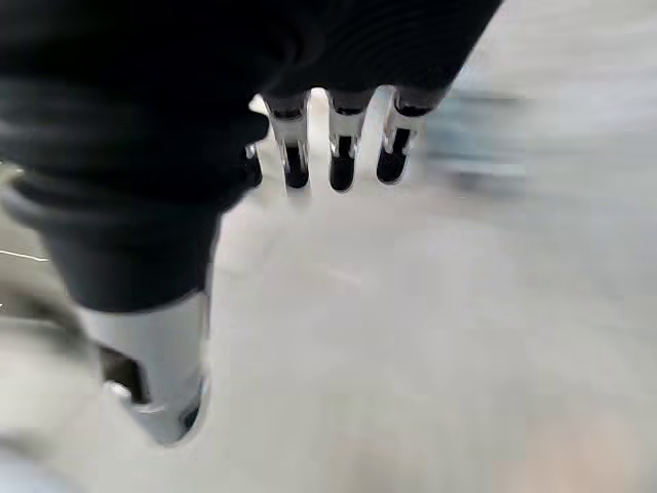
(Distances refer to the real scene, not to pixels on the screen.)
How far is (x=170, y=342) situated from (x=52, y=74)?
64 millimetres

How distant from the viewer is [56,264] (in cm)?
7.1

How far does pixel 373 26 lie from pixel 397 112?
2.76 inches

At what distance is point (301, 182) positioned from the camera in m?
0.222

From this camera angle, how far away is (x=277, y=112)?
6.21 inches

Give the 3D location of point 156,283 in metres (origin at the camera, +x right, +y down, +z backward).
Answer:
(-0.037, 0.005, -0.077)

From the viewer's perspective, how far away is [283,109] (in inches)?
6.69

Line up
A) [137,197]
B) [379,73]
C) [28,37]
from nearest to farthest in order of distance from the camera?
[28,37] → [137,197] → [379,73]

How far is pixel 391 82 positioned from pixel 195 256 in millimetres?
73

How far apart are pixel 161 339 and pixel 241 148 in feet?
0.176

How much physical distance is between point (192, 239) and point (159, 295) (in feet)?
0.053

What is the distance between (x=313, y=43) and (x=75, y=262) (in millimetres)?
70

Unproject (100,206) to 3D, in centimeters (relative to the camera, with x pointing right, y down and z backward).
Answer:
(-4.0, -1.0, -6.1)

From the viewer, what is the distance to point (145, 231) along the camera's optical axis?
0.219 feet

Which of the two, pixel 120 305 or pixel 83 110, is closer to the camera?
pixel 83 110

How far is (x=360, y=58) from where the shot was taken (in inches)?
3.24

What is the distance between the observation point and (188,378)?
4.01 inches

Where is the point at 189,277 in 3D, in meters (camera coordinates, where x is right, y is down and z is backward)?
(-0.031, 0.004, -0.082)

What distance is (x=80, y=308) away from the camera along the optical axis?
79 mm

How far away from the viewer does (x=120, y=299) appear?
76 millimetres

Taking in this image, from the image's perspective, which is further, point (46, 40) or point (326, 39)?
point (326, 39)

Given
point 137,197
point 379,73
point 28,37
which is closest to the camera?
point 28,37

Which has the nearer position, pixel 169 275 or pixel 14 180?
pixel 14 180
